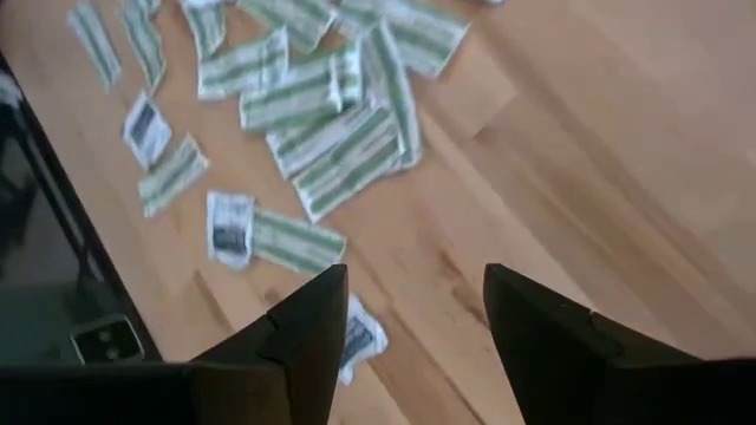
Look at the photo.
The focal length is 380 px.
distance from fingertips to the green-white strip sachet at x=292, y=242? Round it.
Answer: 0.17 m
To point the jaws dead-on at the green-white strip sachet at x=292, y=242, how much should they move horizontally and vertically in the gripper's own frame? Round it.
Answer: 0.08 m left and 0.06 m down
